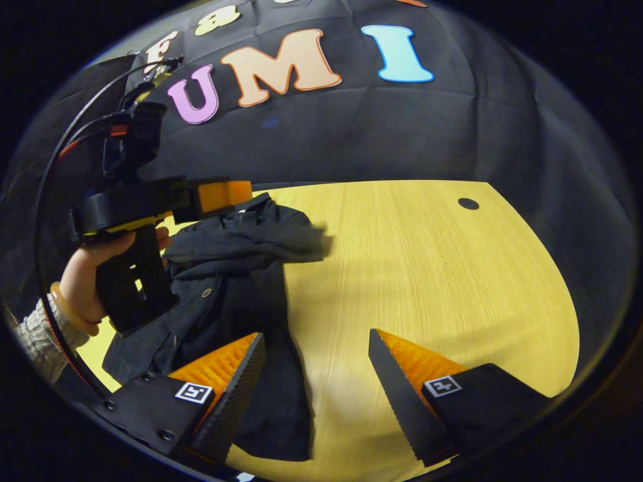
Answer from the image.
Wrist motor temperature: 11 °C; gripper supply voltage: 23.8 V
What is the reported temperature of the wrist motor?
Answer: 11 °C
Point x=475, y=154 or the dark garment located at x=240, y=281: which one is nearer the camera?
Answer: dark garment located at x=240, y=281
Which sits in front relative to the camera, point x=403, y=316 or the yellow table located at x=421, y=268?
Answer: point x=403, y=316
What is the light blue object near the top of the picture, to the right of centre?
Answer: A letter I
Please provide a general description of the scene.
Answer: A dark piece of clothing lies on a light wooden surface, with the orange and black jaws of a gripper in the foreground. On the left, a hand holds another black and orange gripper device over the fabric. Behind the surface hangs a black cloth bearing colourful letters.
How far is point x=392, y=298 from me, looking through this camera (mm)? Roughly is fine.
Answer: 265
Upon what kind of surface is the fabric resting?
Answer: A light wooden tabletop
